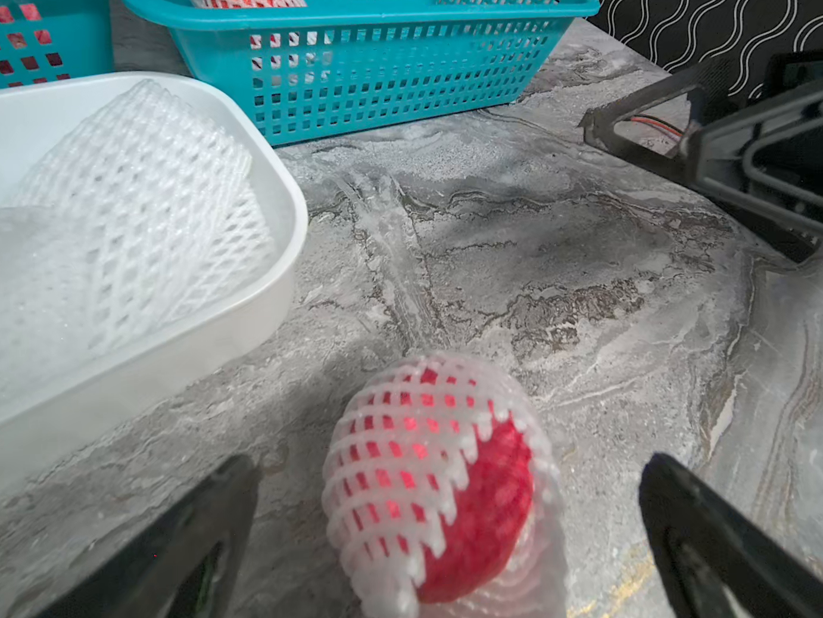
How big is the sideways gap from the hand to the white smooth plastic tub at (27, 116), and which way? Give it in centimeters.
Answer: 21.6 left
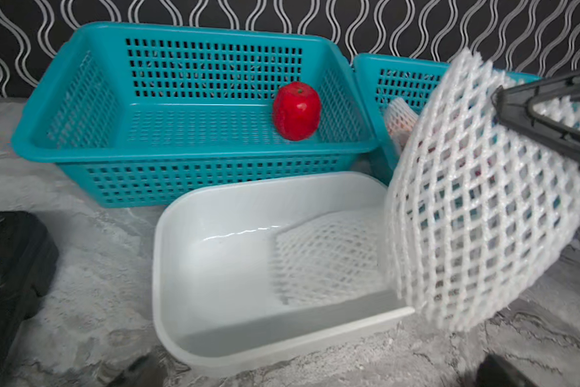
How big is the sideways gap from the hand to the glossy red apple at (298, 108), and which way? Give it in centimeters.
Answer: 3.4 left
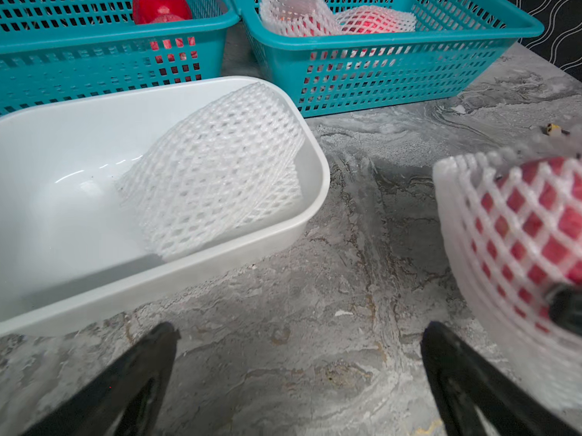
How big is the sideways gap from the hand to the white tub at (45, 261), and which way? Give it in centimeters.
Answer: 19.7 left
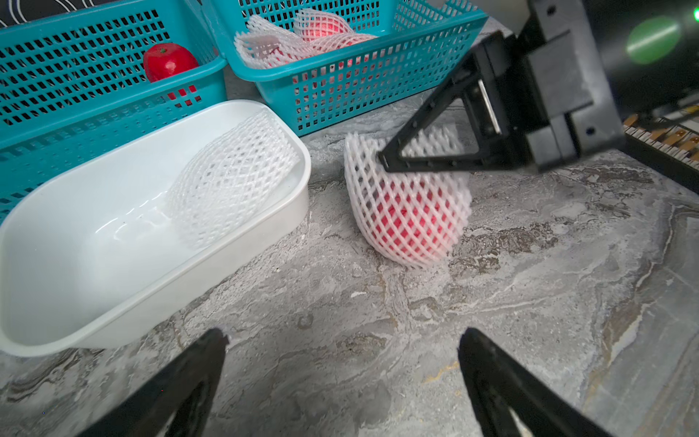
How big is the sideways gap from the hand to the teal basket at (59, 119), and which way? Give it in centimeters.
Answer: 24.0 left
